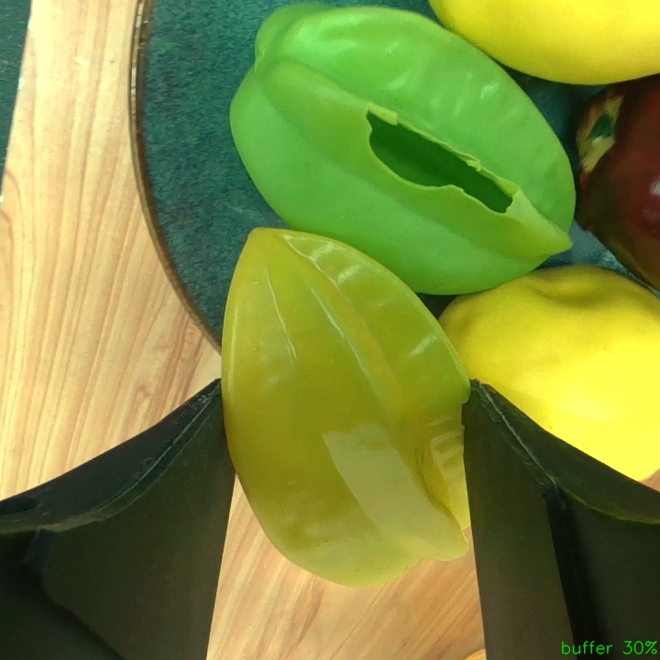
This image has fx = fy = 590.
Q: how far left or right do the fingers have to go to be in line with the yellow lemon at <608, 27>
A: Right 5.0 cm
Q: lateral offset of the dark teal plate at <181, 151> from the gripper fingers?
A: Left 4.0 cm
